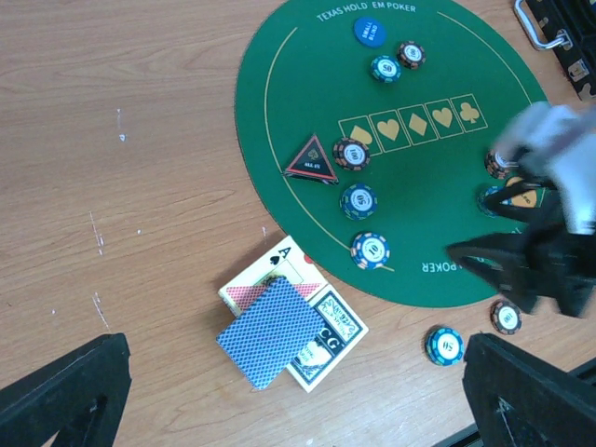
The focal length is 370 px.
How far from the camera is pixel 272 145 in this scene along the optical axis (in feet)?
1.411

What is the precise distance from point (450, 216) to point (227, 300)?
0.297m

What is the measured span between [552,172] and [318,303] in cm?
23.3

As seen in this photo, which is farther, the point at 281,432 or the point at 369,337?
the point at 369,337

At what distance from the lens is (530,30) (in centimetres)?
58.4

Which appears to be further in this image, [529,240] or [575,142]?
[529,240]

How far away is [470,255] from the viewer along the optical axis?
29.2cm

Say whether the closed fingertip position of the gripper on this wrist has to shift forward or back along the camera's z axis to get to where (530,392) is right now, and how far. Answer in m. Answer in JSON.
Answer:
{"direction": "back", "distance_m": 0.027}

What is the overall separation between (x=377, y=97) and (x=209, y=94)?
21.9 cm

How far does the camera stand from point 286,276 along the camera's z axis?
0.373m

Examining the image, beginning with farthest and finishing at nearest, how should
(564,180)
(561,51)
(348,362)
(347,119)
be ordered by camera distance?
(561,51)
(347,119)
(348,362)
(564,180)

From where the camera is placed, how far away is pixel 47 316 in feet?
1.089

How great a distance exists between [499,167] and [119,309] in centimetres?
49.1

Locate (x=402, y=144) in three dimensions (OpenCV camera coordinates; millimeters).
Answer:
(141, -105, 475)

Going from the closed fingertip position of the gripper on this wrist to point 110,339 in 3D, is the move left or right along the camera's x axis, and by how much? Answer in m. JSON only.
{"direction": "left", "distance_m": 0.045}

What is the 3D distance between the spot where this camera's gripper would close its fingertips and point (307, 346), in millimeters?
279

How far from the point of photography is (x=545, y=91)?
0.569m

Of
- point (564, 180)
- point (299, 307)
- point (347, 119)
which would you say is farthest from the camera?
point (347, 119)

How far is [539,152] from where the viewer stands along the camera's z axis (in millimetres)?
220

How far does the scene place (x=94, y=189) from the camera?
0.371m

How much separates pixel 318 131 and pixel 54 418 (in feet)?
1.371

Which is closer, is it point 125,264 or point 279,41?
point 125,264

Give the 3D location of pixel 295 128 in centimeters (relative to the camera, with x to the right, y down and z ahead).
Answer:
(0.1, -11.7, 44.3)

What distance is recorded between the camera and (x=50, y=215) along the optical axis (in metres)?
0.355

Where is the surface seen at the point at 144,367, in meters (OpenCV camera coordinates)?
(-0.141, 0.134, 0.340)

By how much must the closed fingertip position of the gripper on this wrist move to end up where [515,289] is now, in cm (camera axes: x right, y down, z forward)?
(16.3, 1.3, 17.2)

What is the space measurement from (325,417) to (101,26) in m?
0.501
